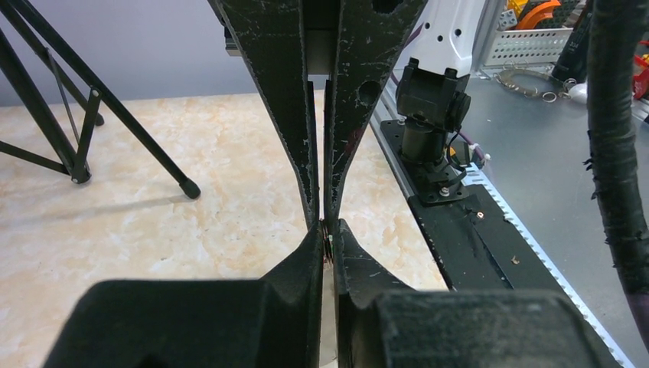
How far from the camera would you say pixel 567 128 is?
0.593 m

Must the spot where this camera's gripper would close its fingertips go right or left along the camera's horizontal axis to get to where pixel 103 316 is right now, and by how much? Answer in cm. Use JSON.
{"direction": "left", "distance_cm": 2.2}

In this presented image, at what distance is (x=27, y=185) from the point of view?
0.444 m

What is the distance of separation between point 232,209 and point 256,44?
359 millimetres

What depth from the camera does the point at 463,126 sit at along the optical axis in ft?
1.920

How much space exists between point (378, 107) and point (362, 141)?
0.365ft

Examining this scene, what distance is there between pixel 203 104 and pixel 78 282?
372 millimetres

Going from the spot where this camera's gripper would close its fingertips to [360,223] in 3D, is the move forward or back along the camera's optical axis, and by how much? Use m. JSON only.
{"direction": "forward", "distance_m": 0.267}

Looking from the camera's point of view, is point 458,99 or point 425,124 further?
point 425,124

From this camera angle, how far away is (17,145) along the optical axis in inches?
20.01

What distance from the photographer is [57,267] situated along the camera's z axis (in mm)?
355

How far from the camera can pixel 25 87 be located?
1.154 ft

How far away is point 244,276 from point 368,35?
1.044 feet

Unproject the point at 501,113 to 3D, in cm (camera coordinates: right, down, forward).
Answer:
(32.6, -13.3, 62.3)

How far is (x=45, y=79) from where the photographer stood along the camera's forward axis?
24.56 inches

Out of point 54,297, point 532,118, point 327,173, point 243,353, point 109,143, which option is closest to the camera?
point 243,353

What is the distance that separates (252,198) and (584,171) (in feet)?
1.640

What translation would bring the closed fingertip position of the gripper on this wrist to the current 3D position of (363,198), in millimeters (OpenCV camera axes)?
(46, 1, 300)

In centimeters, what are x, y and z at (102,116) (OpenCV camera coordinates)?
(-39.7, -11.7, 57.2)

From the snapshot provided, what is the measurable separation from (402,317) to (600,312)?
422 millimetres

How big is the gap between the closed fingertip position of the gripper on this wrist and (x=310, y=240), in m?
0.034

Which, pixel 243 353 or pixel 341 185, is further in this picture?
pixel 341 185

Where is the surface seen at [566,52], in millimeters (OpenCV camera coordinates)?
(509, -282, 702)

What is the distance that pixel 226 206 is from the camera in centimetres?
43.0

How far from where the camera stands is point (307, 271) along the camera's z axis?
0.089 metres

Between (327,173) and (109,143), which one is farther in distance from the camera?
(109,143)

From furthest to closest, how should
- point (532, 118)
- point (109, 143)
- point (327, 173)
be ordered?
point (532, 118)
point (109, 143)
point (327, 173)
